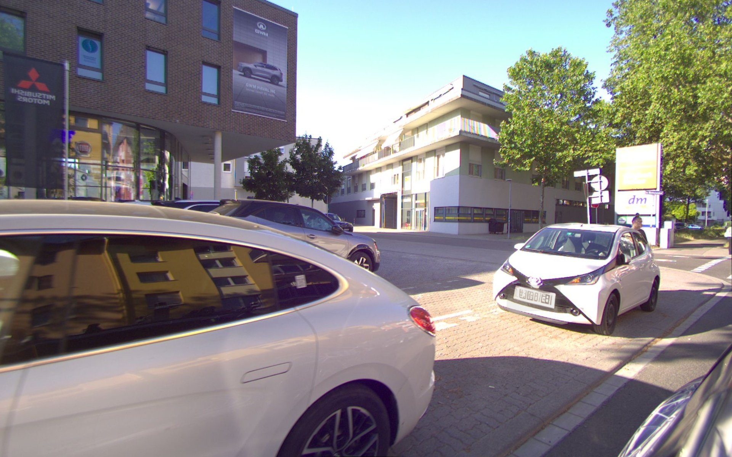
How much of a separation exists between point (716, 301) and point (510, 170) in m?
32.3

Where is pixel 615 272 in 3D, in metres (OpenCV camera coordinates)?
(3.51, 0.64, 5.21)

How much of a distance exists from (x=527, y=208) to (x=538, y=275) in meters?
38.6

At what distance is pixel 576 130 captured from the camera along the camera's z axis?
27847mm

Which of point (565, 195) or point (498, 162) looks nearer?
point (498, 162)

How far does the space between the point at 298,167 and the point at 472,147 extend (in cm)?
1654

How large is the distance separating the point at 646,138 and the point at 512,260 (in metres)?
29.8

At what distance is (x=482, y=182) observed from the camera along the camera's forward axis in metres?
35.2

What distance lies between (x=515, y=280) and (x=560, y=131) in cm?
2878

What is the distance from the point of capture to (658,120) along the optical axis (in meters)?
26.7

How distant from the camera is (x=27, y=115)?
38.5 ft

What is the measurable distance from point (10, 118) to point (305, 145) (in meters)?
17.6

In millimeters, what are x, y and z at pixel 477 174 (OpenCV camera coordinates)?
(10660, -4381, 34736)

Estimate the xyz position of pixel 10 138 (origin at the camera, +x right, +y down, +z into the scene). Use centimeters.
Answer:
(-1062, -250, 1148)

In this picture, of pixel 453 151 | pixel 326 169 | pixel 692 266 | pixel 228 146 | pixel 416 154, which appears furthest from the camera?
pixel 416 154

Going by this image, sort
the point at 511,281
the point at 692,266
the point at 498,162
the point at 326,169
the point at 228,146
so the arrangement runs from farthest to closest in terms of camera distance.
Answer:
1. the point at 498,162
2. the point at 326,169
3. the point at 228,146
4. the point at 692,266
5. the point at 511,281

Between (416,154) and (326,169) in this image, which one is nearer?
(326,169)

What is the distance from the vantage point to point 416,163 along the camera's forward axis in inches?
1615

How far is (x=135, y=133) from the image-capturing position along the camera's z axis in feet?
60.0

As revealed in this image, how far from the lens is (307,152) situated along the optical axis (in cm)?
2776

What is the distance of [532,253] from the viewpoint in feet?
19.2

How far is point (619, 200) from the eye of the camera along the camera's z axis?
24404mm

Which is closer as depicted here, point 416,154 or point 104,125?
point 104,125
